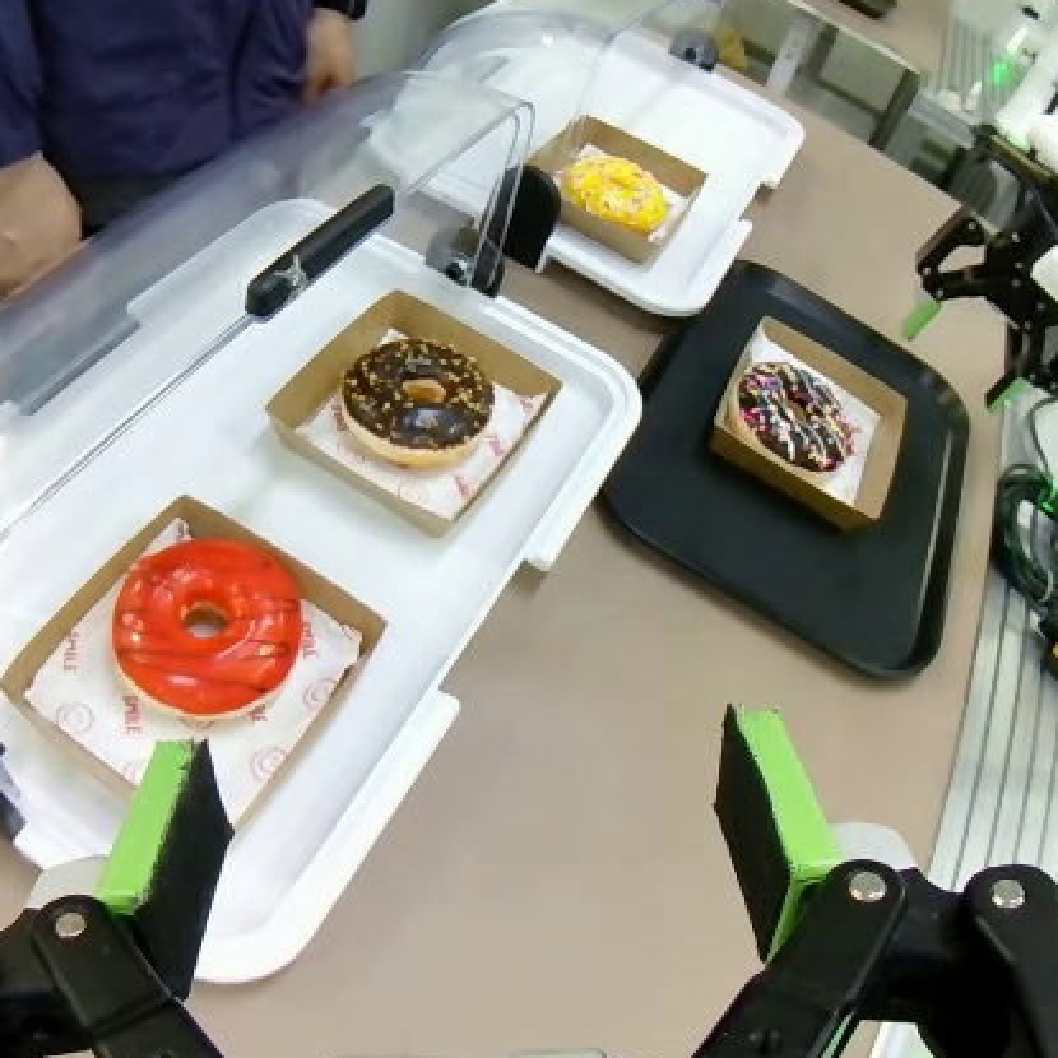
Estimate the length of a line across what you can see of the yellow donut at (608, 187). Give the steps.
True size ≈ 9.3 cm
Edge pixels: (568, 166), (666, 215)
Size in pixels = √((666 - 568)² + (215 - 166)²) = 110 px
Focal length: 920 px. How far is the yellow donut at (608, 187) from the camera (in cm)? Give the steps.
Depth = focal length × true size / size in pixels = 920 × 9.3 / 110 = 77.8 cm
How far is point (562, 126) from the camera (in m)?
0.76
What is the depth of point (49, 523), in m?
0.48
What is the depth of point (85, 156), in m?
0.64
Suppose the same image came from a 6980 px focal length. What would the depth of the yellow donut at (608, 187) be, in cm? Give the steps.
Depth = focal length × true size / size in pixels = 6980 × 9.3 / 110 = 590.1 cm
